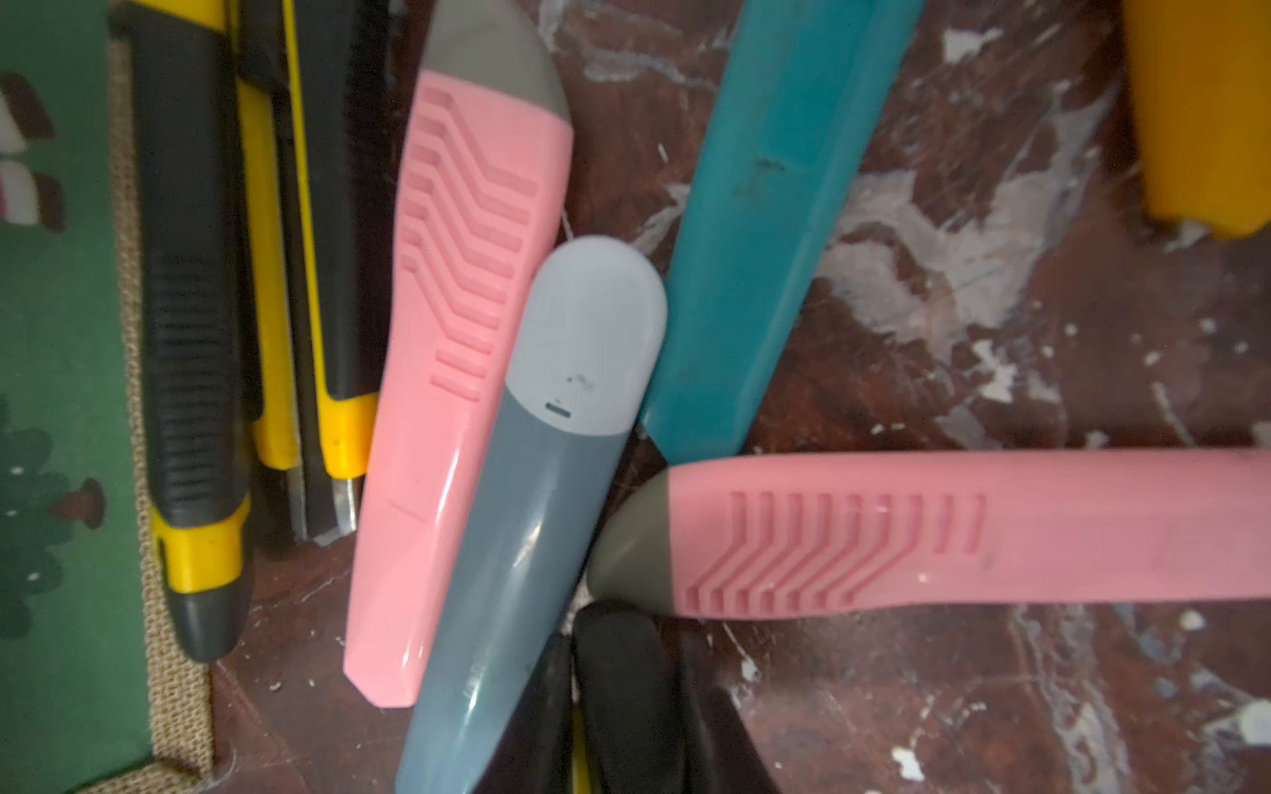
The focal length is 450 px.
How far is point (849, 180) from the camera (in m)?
0.082
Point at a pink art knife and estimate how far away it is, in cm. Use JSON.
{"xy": [964, 543], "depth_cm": 8.2}
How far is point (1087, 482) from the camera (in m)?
0.080
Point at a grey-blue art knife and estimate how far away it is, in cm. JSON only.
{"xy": [550, 495], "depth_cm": 9.4}
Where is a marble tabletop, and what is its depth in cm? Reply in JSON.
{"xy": [1031, 687], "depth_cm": 9.7}
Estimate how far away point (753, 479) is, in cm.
8.8
